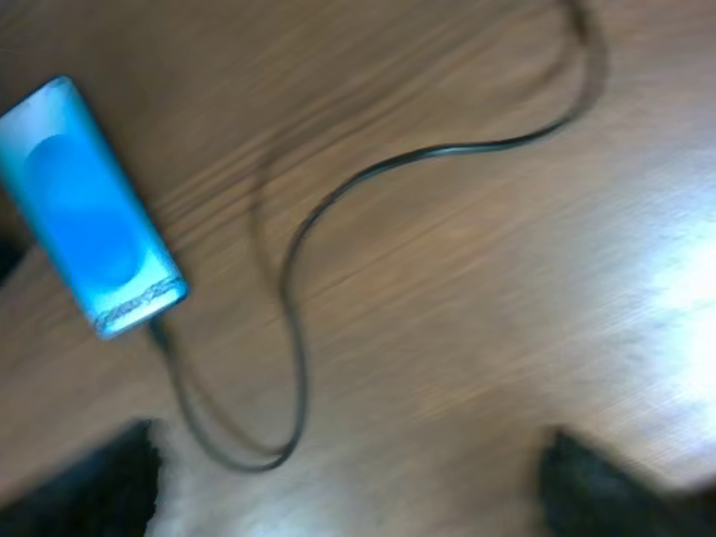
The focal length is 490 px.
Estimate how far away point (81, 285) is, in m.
0.318
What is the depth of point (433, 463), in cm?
32.6
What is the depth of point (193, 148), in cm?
30.4
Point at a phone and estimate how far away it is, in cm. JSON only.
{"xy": [45, 148], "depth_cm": 30.6}
